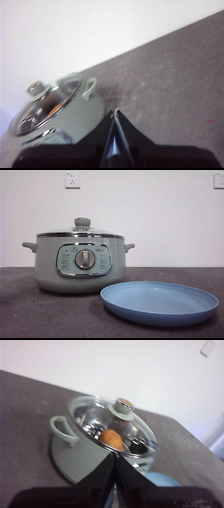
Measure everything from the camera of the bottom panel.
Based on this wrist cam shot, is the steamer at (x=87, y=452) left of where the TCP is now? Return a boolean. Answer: true
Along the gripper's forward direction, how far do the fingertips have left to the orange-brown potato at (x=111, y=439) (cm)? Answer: 22.3
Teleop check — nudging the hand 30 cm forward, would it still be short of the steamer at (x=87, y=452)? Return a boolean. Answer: false
